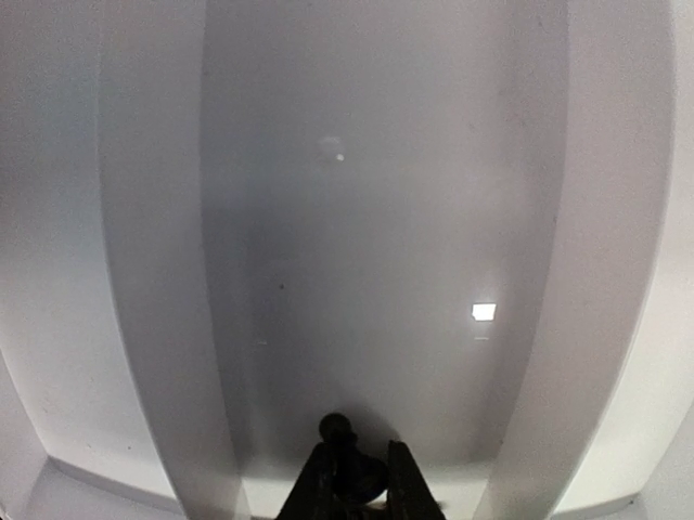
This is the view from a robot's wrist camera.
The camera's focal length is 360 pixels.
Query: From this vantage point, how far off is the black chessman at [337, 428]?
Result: 84 millimeters
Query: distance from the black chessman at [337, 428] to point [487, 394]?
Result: 38 millimeters
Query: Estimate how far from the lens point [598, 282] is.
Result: 72 millimeters
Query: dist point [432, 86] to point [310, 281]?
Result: 45 millimeters
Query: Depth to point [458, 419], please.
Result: 85 millimeters
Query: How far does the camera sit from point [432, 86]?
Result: 61 millimeters
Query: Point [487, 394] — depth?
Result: 82 millimeters
